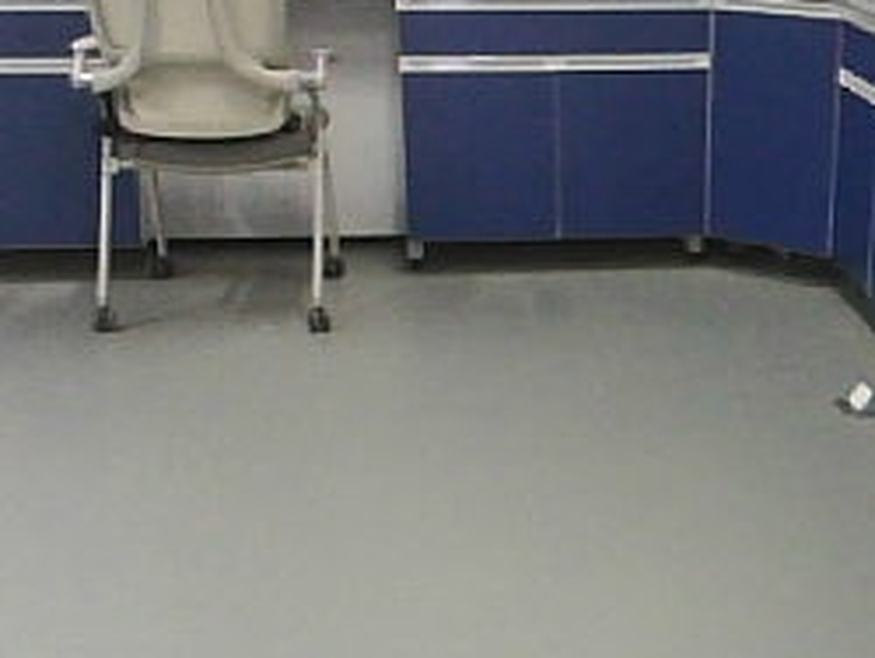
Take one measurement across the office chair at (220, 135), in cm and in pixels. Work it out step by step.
Physical size ~ 50.2 cm
Edge pixels: (100, 144), (327, 128)
Size in pixels = sqrt((327 - 100)**2 + (144 - 128)**2) = 228 px
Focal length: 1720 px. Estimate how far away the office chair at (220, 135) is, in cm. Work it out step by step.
Depth = focal length * physical size / size in pixels = 1720 * 50.2 / 228 = 378.7 cm
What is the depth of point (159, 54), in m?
3.755
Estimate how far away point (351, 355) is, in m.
3.808
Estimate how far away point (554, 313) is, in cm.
414.1
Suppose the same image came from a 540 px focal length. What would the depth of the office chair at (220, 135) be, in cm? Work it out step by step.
Depth = focal length * physical size / size in pixels = 540 * 50.2 / 228 = 118.9 cm
